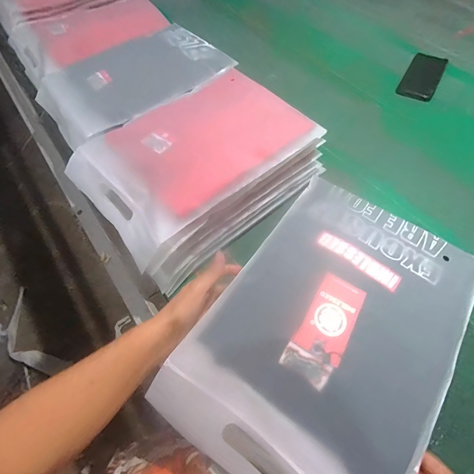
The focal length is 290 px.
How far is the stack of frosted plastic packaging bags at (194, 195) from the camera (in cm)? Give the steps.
Edges: (139, 269), (319, 124)
Physical size ~ 39.1 cm
Apparent size = sqrt((319 - 139)**2 + (269 - 124)**2) = 231 px
Distance from the camera = focal length * physical size / apparent size = 290 * 39.1 / 231 = 49.1 cm
